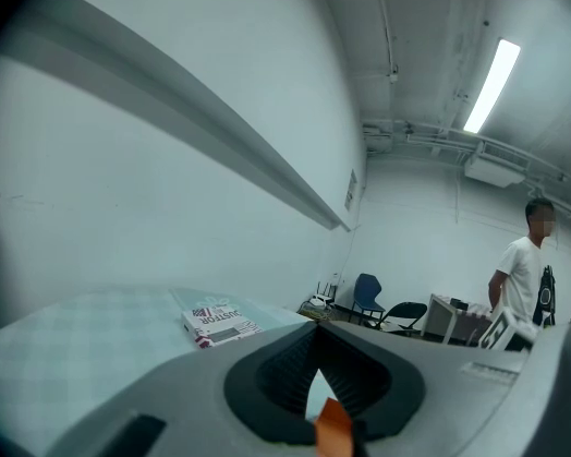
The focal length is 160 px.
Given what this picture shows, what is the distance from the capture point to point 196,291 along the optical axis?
671 millimetres

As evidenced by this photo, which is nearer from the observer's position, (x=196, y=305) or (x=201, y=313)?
(x=201, y=313)

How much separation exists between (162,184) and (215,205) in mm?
264

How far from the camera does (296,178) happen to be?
3.726 feet

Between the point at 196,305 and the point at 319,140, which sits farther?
the point at 319,140

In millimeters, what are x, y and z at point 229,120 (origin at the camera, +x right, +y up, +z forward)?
(-255, 473, 660)

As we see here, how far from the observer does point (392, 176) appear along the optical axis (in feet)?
8.541

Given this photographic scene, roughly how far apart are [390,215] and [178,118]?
2.980 meters

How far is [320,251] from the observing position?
2065 millimetres

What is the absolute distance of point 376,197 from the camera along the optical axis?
8.816 feet

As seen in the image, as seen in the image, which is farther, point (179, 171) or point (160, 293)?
point (179, 171)

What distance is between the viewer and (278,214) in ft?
4.027

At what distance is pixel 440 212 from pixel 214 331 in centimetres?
333.4

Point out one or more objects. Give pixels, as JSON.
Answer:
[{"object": "box", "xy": [335, 446]}]

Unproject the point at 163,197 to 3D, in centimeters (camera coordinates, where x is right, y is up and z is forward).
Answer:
(-48.3, 12.7, 59.4)

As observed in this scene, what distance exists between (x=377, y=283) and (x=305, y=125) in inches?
93.57

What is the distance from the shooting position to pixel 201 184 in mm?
719

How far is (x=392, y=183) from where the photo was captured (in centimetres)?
258.4
